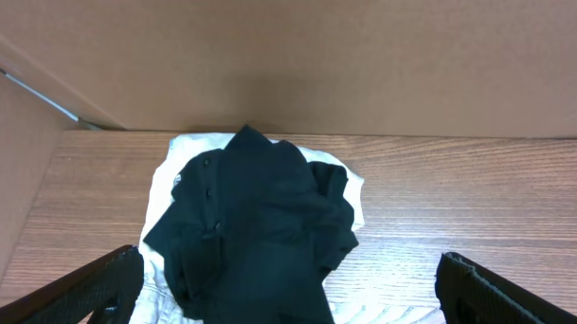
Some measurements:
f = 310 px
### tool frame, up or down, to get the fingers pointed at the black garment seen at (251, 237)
down

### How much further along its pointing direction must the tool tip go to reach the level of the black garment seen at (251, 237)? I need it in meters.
approximately 0.173 meters

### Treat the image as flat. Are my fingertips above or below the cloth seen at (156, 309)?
above

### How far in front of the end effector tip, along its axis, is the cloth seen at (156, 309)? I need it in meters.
approximately 0.150 meters

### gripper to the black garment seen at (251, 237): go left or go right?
left

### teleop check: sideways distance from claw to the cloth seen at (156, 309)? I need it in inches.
5.7 inches left

